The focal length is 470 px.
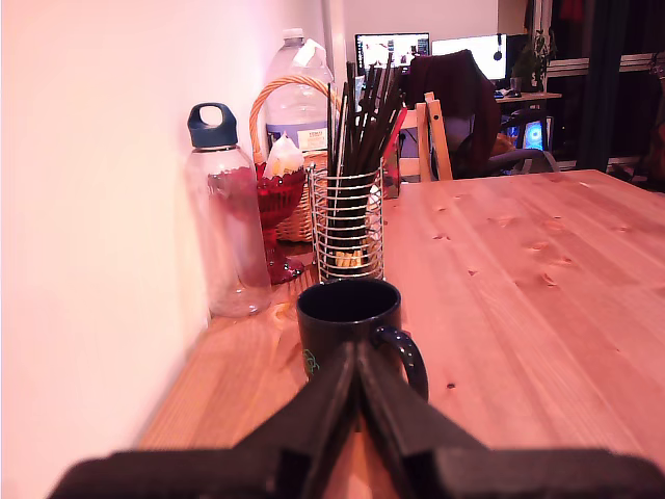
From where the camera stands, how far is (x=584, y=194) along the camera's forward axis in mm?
1000

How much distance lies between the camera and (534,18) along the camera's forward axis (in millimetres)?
3552

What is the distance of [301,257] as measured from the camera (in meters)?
0.74

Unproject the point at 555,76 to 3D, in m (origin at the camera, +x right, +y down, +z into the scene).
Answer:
(1.597, -1.287, 3.425)

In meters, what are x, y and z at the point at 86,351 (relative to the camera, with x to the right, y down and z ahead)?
(-0.187, 0.074, 0.354)

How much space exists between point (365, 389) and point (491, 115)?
6.289 feet

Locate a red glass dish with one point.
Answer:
[278, 204]

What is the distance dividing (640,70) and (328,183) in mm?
3233

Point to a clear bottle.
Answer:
(228, 222)

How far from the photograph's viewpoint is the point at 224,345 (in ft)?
1.71

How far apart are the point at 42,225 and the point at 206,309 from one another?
28.2cm

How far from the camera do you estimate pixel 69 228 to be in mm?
341

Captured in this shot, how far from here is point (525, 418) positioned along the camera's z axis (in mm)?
375

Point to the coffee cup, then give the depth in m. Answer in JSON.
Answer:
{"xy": [347, 311], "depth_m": 0.415}

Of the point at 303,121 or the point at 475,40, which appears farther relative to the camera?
the point at 475,40

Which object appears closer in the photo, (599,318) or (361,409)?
(361,409)

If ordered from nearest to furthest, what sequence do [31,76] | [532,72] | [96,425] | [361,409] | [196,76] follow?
[361,409] < [31,76] < [96,425] < [196,76] < [532,72]

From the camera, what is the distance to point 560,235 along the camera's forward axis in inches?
30.67

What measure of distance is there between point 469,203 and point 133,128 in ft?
2.50

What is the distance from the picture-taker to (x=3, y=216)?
0.28 m
